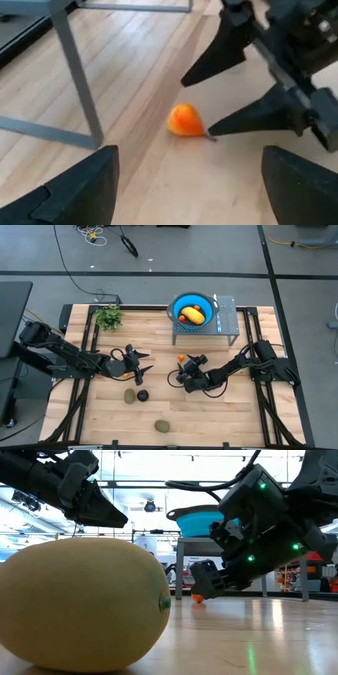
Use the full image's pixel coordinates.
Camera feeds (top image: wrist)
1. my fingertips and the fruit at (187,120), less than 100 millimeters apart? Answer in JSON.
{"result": false}
